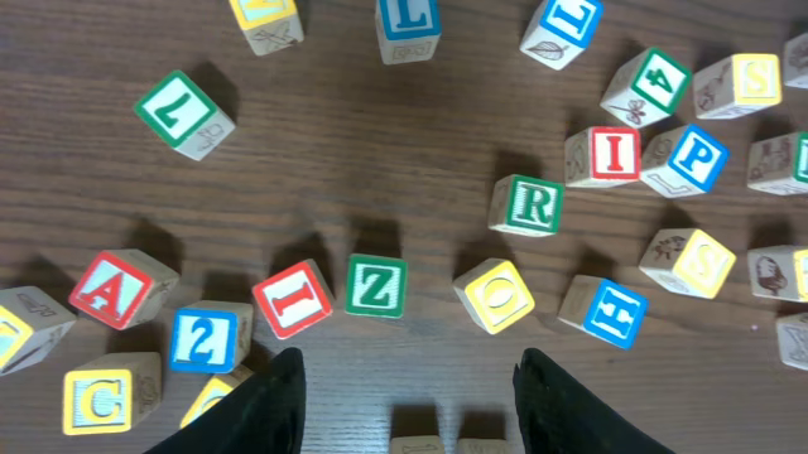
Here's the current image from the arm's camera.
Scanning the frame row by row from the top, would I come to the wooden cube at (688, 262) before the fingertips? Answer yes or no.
Yes

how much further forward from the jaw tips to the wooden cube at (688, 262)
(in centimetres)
13 cm

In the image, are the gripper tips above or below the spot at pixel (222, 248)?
Below

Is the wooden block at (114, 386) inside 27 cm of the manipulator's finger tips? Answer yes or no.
Yes

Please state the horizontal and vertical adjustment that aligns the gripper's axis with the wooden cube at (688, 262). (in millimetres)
159 mm to the right, 46 mm down

